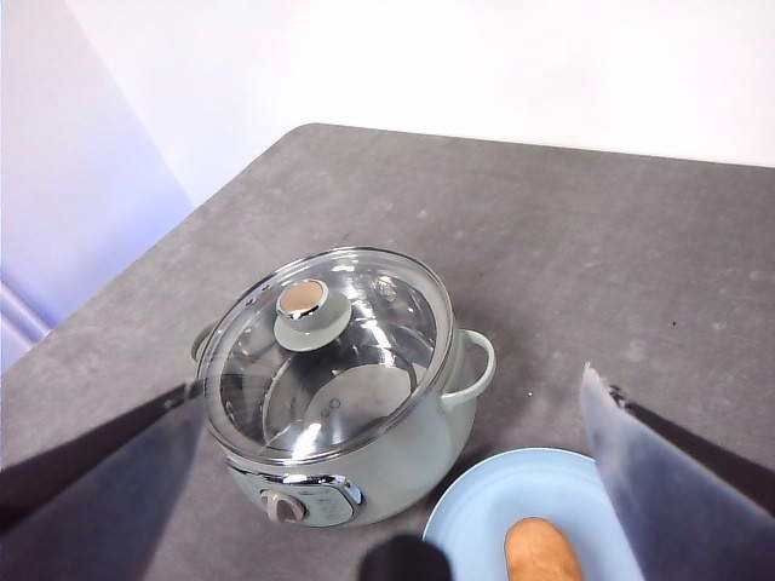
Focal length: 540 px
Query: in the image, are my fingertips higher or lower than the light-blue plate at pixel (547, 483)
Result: higher
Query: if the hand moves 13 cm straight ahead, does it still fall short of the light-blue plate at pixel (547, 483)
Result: yes
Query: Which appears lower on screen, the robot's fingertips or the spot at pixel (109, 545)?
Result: the spot at pixel (109, 545)
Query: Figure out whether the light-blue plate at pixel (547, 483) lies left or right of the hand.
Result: right
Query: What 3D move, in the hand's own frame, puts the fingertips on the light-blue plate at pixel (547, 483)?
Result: right by 13.2 cm, down by 26.0 cm, forward by 27.0 cm
